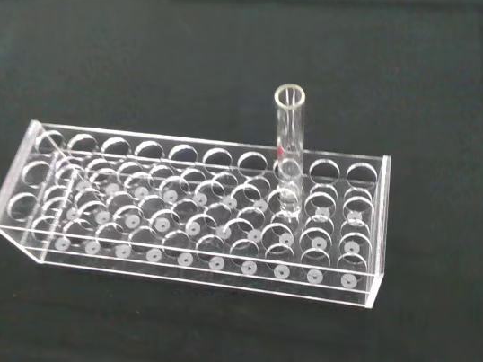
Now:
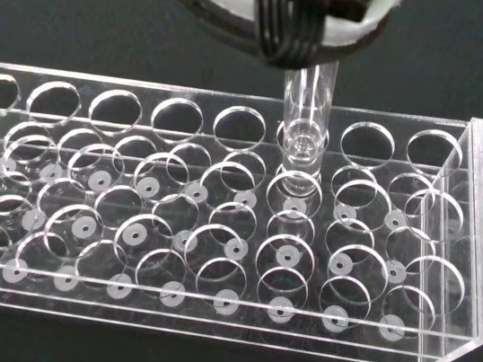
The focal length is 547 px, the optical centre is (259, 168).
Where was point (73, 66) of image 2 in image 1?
[149, 123]
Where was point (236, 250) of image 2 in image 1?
[255, 236]
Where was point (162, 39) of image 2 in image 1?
[204, 104]
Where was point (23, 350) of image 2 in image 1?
[131, 297]
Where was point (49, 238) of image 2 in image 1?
[142, 232]
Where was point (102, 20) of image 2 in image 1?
[166, 92]
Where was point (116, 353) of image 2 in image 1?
[185, 297]
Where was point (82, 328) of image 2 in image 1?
[164, 284]
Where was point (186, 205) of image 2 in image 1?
[223, 211]
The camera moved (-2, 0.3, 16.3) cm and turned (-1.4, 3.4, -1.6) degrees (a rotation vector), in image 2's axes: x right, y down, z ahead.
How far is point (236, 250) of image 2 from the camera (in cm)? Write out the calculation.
Same point in image 1: (255, 236)
Lens distortion: small
Corrected for the turn = (255, 236) rotated by (1.4, -3.4, 1.6) degrees = (221, 222)
Parallax in y = 222 − 250 = -28 px
Pixels from centre = 222 − 168 = 54 px
Depth = (focal length × move down − pixels from centre × move ahead) ÷ parallax = (547 × 0.3 − 54 × 16.3) ÷ (-28) = (164.1 − 880.2) ÷ (-28) = -716.1 ÷ (-28) = 25.6 cm
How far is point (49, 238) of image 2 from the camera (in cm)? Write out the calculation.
Same point in image 1: (142, 232)
Lens distortion: small
Corrected for the turn = (142, 232) rotated by (1.4, -3.4, 1.6) degrees = (106, 216)
Parallax in x = 106 − 49 = 57 px
Pixels from centre = 106 − 259 = -153 px
Depth = (focal length × move right − pixels from centre × move ahead) ÷ parallax = (547 × (-2) − (-153) × 16.3) ÷ 57 = (-1094 − (-2493.9)) ÷ 57 = 1399.9 ÷ 57 = 24.6 cm
